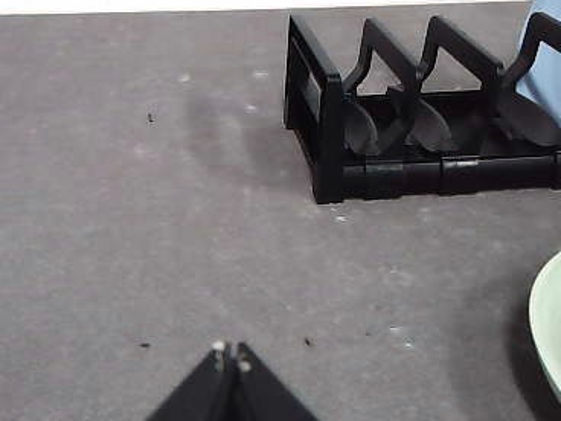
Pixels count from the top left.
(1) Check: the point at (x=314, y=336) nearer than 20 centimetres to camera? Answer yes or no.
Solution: no
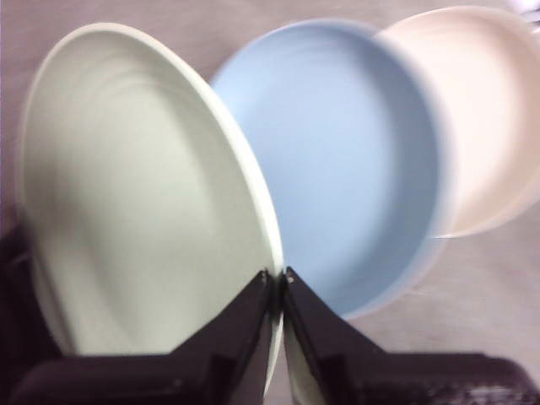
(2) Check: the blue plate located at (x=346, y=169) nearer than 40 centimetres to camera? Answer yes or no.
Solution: yes
